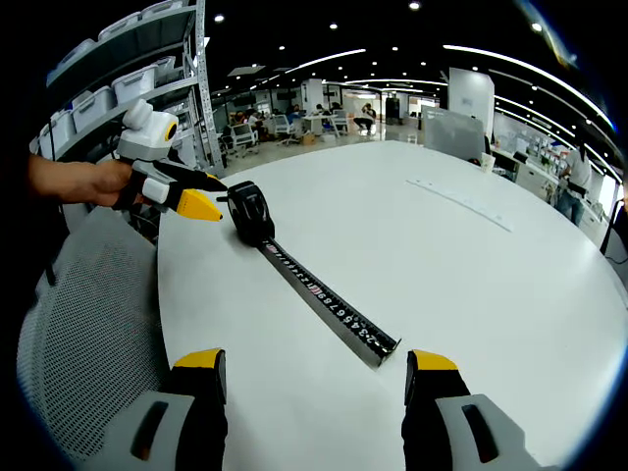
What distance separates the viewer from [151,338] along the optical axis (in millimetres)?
194

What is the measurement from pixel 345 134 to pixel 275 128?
1712 mm

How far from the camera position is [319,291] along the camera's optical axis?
212 mm

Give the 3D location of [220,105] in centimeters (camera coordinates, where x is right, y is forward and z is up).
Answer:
(-260.8, 412.3, 384.8)

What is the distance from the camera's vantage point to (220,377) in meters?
0.076

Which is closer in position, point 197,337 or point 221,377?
point 221,377

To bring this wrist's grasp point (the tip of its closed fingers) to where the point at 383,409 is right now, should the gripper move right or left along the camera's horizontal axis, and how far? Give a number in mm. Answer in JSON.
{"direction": "right", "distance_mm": 49}

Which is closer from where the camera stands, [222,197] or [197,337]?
[197,337]

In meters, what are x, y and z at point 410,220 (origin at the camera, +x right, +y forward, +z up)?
(0.161, 0.333, 0.050)

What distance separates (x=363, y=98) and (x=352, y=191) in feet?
18.826

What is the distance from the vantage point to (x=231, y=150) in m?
3.985

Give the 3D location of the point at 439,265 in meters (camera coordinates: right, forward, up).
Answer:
(0.163, 0.246, -0.022)

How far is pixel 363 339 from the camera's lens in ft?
0.540

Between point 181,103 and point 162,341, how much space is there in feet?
5.296

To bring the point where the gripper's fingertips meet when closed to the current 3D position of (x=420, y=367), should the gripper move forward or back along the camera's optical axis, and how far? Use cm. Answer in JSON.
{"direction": "back", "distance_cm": 5.0}

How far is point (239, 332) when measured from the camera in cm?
18.8

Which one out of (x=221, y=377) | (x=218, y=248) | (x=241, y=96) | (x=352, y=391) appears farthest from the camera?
(x=241, y=96)

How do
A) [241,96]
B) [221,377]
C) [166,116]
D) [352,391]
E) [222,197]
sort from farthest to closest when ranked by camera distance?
[241,96] → [222,197] → [166,116] → [352,391] → [221,377]

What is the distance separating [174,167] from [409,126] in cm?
572.0

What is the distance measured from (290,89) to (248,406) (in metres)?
6.432

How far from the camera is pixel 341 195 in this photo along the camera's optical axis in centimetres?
41.3

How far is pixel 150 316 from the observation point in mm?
219

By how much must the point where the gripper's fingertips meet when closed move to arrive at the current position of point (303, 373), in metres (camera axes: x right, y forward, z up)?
(-0.016, 0.030, -0.045)

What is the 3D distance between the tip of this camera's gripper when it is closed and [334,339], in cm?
6.1

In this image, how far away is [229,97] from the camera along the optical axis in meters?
4.143

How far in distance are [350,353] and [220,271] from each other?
0.195m

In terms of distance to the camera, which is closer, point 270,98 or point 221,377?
point 221,377
